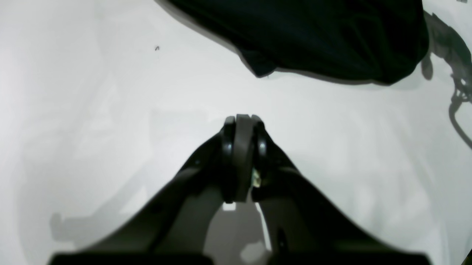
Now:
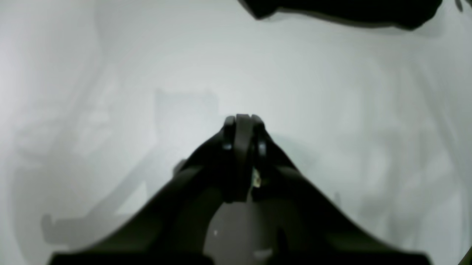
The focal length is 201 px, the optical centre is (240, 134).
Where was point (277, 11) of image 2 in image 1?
[275, 71]
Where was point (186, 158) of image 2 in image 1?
hidden
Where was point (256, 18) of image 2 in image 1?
[257, 76]
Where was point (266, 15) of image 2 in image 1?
[266, 74]
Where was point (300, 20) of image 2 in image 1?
[295, 78]
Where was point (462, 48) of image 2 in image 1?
[432, 99]
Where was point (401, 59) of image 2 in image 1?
[380, 110]
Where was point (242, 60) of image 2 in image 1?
[247, 112]
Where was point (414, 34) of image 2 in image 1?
[390, 89]
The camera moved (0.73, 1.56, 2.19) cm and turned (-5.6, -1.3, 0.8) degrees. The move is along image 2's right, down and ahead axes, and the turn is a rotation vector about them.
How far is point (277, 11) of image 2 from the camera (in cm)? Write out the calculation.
Same point in image 1: (275, 71)
Lens distortion: small
Corrected for the turn = (275, 71) rotated by (5.6, 1.3, -0.8) degrees = (280, 48)
Disparity in y = 48 - 11 = 37 px
Pixels from centre = 48 - 134 = -86 px
Depth = (focal length · move down - pixels from centre · move ahead) / disparity = (201 · 1.56 - (-86) · 2.19) / 37 = (313.56 - (-188.34)) / 37 = 501.9 / 37 = 13.6 cm
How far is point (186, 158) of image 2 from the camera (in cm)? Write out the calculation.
Same point in image 1: hidden, so can't triangulate
Depth by eye ≈ 12.0 cm
